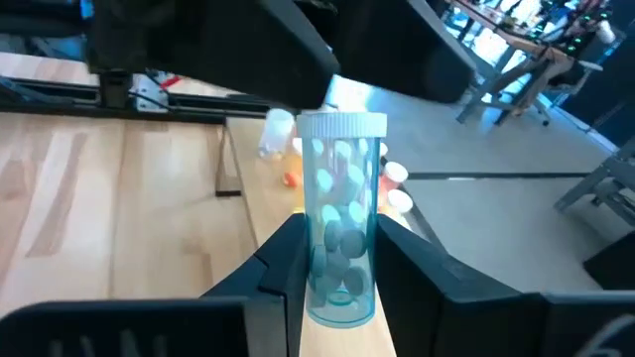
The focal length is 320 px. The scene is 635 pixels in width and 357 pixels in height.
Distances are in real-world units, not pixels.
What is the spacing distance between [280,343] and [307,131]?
2.03 inches

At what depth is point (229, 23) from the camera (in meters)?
0.073

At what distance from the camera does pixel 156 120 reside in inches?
24.11

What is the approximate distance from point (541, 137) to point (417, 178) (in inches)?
87.68

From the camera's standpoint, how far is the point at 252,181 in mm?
374

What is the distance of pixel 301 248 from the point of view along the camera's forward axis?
83mm

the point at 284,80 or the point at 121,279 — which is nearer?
the point at 284,80

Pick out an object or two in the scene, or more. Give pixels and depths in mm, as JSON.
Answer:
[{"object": "blue-green medicine bottle", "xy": [338, 238], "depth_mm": 91}]

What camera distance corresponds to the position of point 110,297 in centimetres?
37.4

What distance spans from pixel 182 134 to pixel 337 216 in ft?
1.926

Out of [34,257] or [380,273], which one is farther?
[34,257]

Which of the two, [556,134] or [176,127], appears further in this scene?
[556,134]

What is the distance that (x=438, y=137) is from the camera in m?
2.785

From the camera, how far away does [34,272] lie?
368 millimetres

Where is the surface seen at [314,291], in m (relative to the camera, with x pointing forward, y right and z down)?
(0.095, -0.001, 0.034)

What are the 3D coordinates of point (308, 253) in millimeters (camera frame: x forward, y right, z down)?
(95, -2, 23)

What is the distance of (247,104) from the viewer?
0.707m

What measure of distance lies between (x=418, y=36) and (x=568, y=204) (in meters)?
3.068
